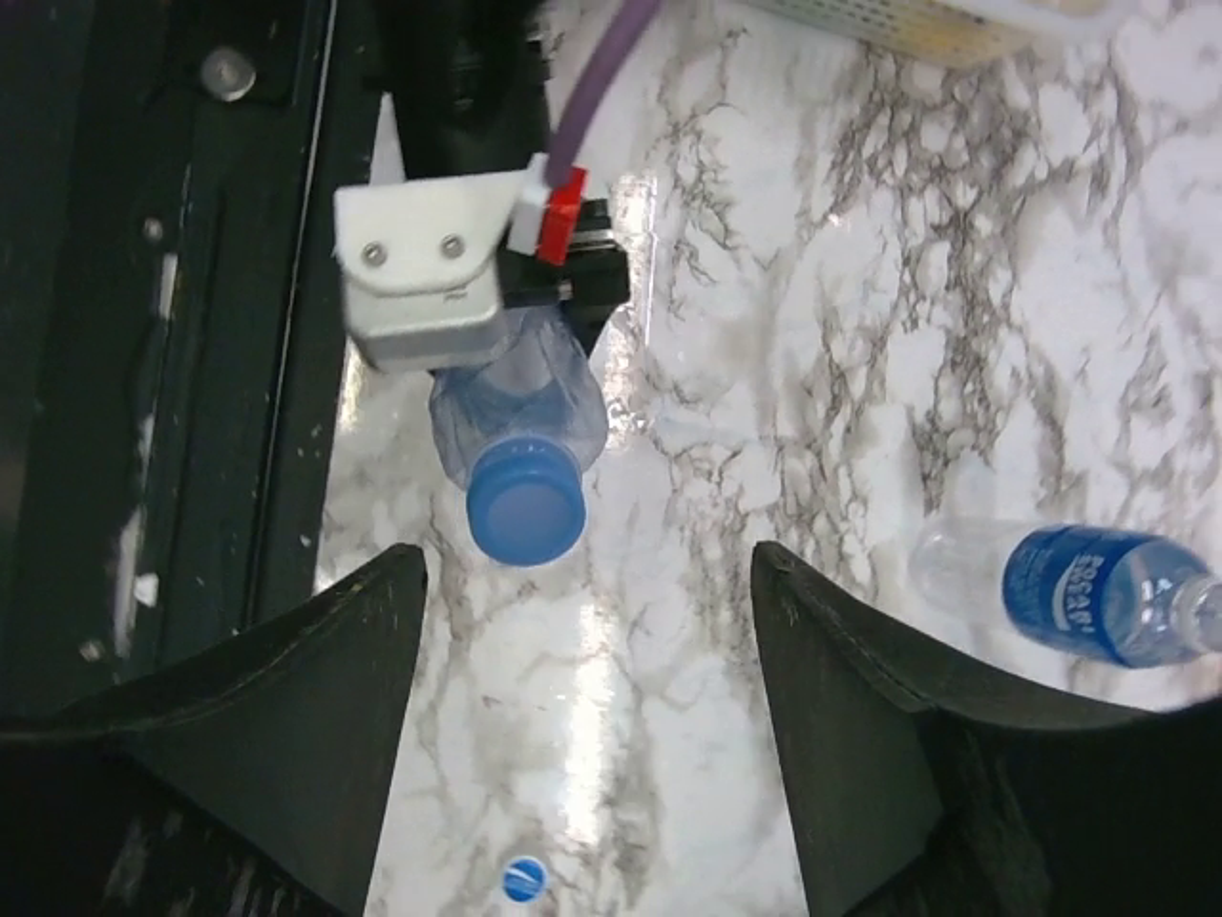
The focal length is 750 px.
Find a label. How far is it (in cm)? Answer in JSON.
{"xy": [1054, 581], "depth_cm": 35.2}
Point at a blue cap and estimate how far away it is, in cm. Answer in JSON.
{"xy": [524, 495], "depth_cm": 19.9}
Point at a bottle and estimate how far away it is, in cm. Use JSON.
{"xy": [1117, 597], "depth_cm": 32.1}
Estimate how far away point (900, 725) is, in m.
0.07
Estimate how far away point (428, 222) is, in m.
0.19
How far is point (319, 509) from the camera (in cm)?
44.1
